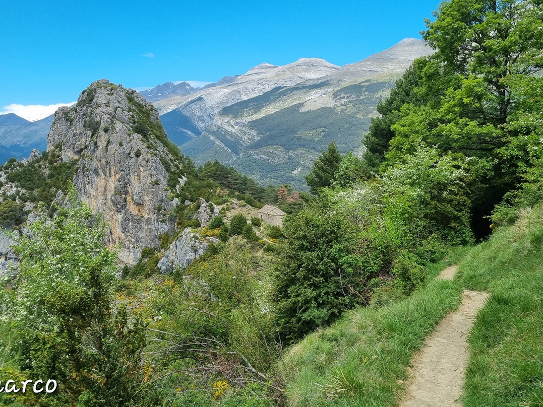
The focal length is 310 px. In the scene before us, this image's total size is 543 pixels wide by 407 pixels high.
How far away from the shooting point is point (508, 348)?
13.1 feet

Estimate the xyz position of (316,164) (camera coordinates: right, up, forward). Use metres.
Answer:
(5.02, 4.26, 33.91)

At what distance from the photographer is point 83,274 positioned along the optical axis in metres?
4.49

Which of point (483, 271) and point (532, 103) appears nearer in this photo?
point (483, 271)

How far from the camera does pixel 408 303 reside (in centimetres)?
654

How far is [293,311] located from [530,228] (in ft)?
22.1

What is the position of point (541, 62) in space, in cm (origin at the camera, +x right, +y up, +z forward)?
(891, 467, 1013)

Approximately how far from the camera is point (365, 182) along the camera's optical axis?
17176 millimetres

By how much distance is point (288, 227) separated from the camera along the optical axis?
10.7 metres

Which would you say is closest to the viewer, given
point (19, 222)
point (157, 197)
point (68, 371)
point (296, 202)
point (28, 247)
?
point (68, 371)

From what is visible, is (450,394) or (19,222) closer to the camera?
(450,394)

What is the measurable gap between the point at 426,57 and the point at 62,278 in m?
20.0

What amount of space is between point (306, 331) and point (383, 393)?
5.51 metres

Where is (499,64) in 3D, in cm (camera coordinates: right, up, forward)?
(1014, 620, 1365)

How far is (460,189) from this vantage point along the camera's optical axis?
1243 cm

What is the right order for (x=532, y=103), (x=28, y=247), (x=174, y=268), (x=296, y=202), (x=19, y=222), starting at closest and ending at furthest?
(x=28, y=247)
(x=532, y=103)
(x=174, y=268)
(x=296, y=202)
(x=19, y=222)

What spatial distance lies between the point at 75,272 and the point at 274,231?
22837 millimetres

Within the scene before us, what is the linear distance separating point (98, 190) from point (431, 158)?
57169mm

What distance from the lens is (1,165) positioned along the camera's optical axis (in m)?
71.4

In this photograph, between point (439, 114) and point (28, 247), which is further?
point (439, 114)

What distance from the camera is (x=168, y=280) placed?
2024cm

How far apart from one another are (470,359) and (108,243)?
2347 inches

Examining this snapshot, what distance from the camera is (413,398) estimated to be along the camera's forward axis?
430 centimetres
